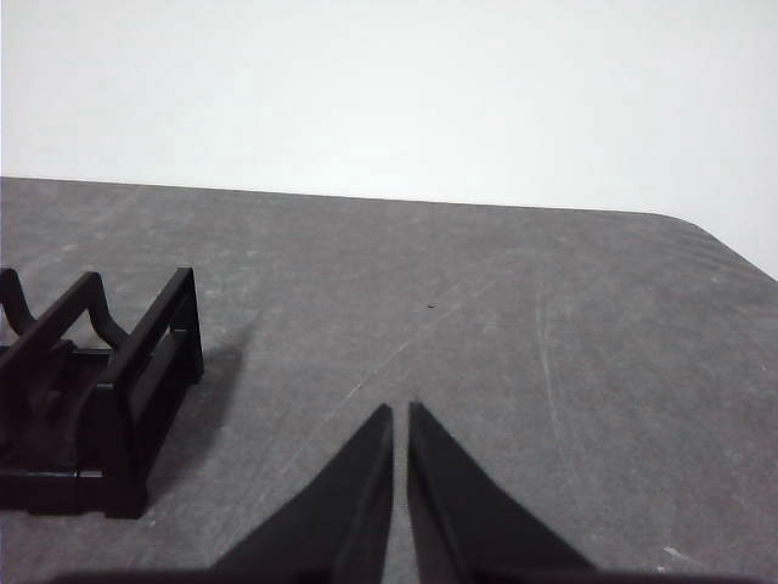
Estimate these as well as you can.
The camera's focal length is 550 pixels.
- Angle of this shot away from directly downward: 63 deg
